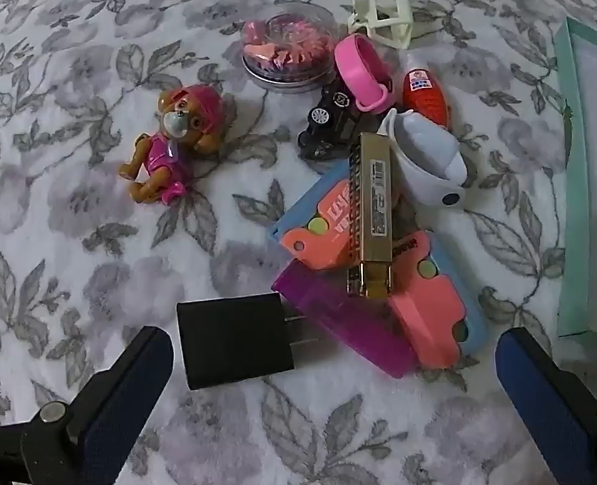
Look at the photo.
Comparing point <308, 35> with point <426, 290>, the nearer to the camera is point <426, 290>.
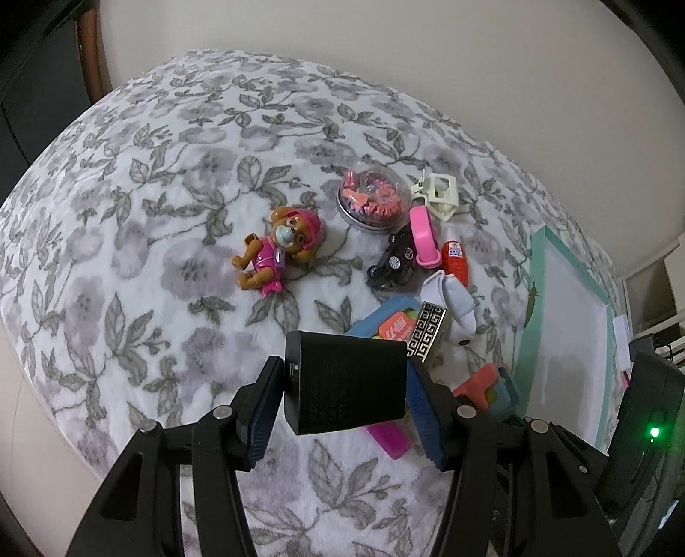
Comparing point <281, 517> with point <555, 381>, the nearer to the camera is point <281, 517>.
